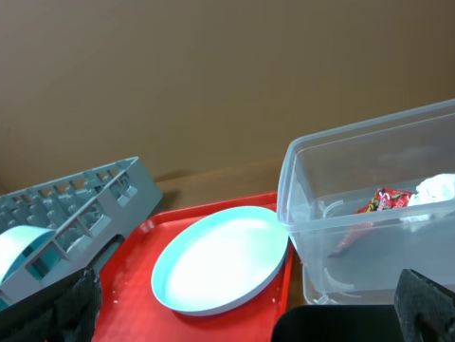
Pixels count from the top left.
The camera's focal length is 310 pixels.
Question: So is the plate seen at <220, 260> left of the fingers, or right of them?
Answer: left

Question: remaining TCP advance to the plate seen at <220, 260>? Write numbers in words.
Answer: two hundred forty-three millimetres

